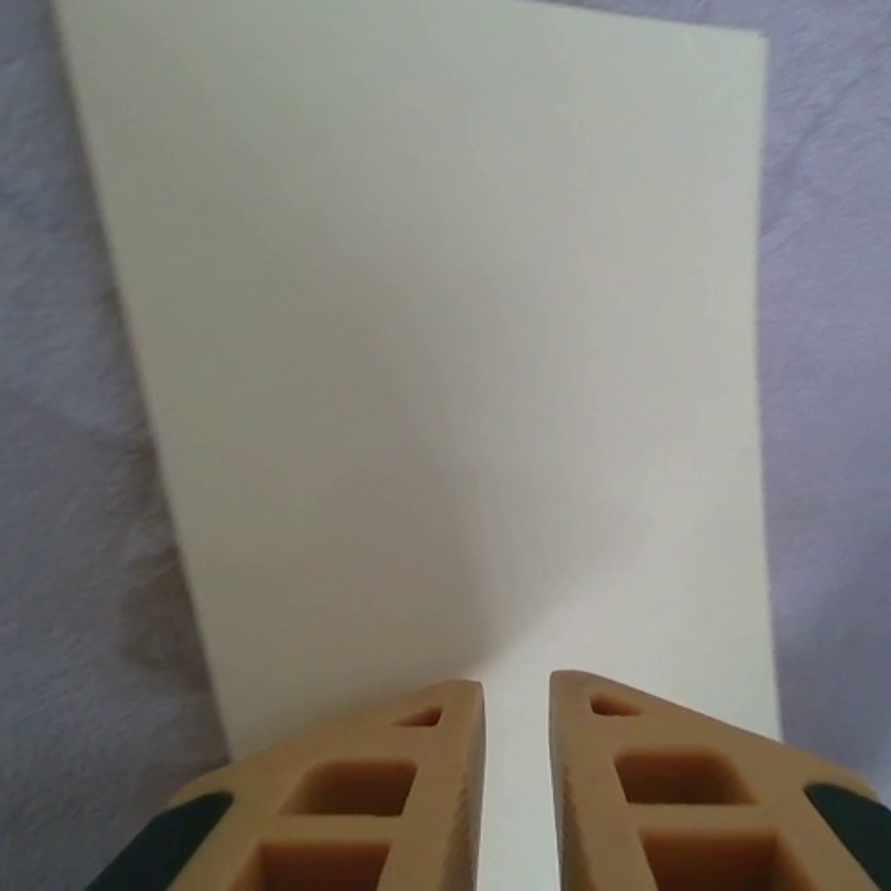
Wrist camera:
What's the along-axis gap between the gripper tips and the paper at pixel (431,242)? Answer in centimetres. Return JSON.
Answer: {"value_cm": 1.7}
